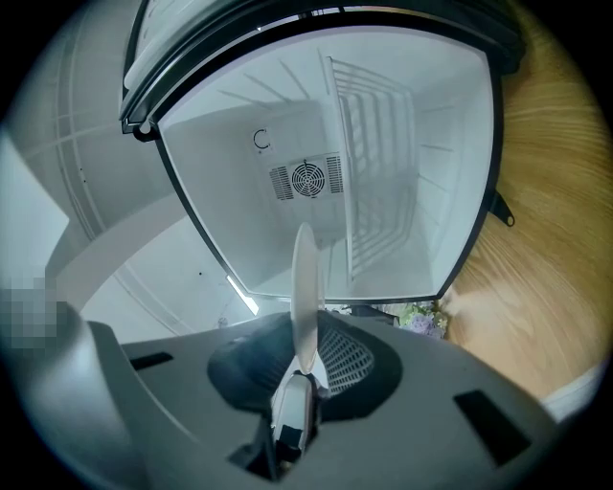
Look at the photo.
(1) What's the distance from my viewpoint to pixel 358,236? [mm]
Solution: I'd say 393 mm.
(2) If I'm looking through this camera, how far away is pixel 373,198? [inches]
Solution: The camera is 13.3 in from pixel 373,198.
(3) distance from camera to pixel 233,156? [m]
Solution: Looks like 0.270 m.
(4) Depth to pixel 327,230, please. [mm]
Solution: 421 mm, roughly.
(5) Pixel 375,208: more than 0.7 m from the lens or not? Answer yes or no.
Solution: no
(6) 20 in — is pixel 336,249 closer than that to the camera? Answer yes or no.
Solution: yes
